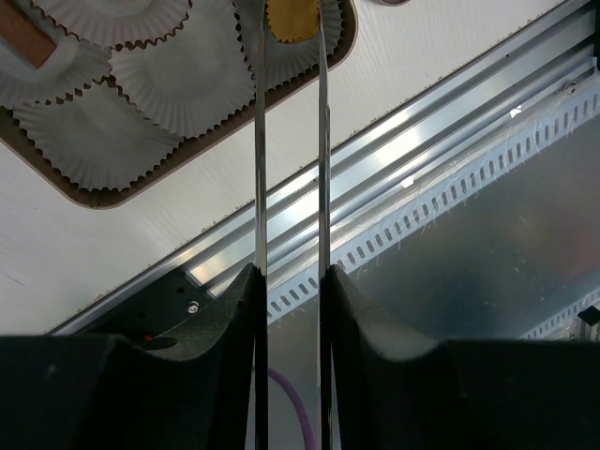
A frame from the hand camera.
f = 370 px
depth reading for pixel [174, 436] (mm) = 50
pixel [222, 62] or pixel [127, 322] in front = pixel [222, 62]
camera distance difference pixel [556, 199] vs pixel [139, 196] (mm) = 159
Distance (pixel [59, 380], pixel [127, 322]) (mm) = 317
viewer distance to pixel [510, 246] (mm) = 441
